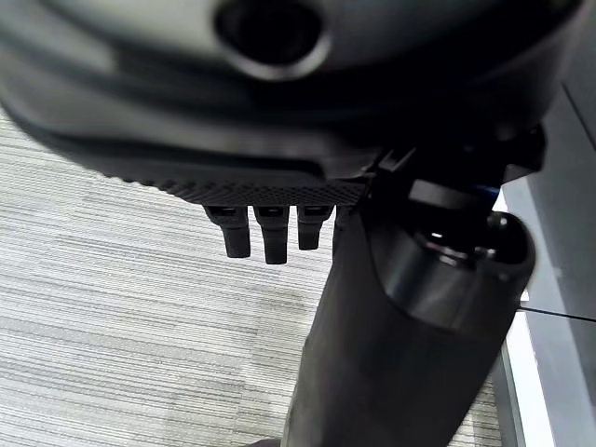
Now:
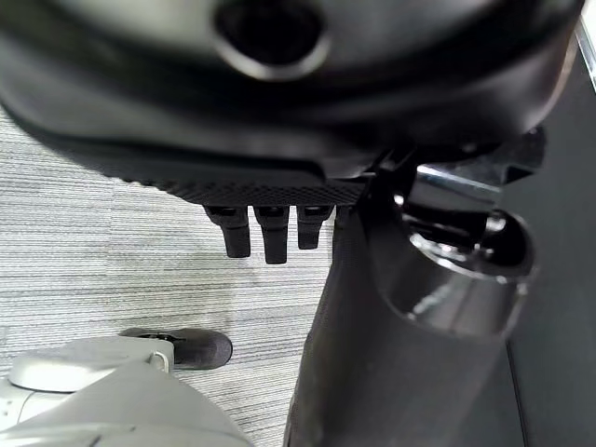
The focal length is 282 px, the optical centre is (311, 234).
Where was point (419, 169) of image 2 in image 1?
moved
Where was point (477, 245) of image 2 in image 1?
on the gripper
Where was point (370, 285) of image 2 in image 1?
on the gripper
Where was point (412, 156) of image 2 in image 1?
on the gripper
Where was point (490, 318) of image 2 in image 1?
on the gripper
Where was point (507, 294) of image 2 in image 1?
on the gripper
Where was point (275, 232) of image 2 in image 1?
on the gripper
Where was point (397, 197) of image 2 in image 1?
moved
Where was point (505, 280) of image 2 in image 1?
on the gripper
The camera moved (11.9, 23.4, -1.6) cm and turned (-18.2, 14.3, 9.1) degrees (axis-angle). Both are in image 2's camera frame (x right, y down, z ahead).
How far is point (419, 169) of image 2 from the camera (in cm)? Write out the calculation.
Same point in image 1: it moved, so can't triangulate
Depth by eye ≈ 6.3 cm
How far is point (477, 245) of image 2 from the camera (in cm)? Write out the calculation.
Same point in image 1: it moves with the camera, so can't triangulate
Depth by eye ≈ 6.8 cm
